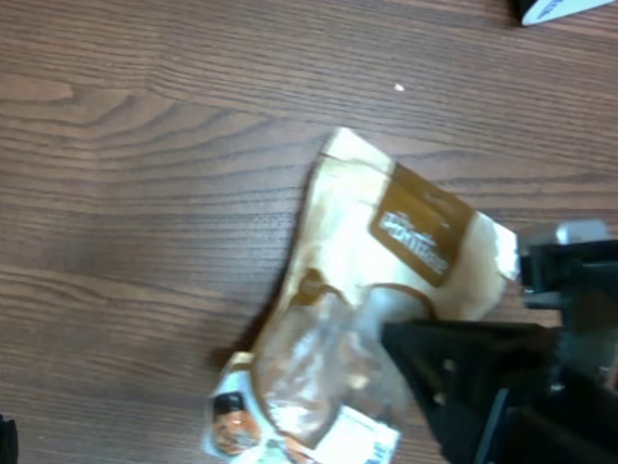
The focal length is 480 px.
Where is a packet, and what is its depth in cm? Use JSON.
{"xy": [402, 257], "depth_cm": 33.1}
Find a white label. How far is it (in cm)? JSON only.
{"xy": [354, 448], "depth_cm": 30.7}
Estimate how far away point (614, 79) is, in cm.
34.2
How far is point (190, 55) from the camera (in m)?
0.323
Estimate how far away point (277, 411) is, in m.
0.301
